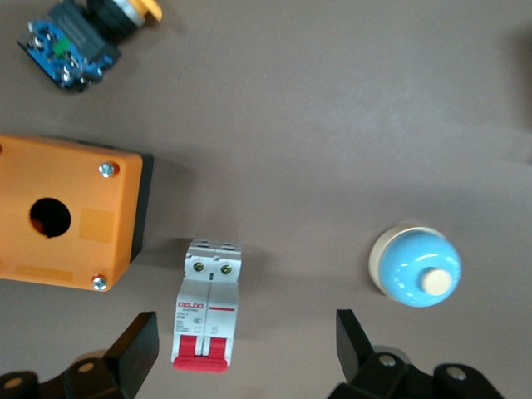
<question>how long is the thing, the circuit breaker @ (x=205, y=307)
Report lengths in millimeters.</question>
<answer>close to 82 mm</answer>
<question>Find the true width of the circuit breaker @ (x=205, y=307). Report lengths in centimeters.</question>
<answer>My estimate is 3.5 cm.</answer>
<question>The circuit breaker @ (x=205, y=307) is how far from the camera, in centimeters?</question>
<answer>Somewhere near 18.6 cm.</answer>
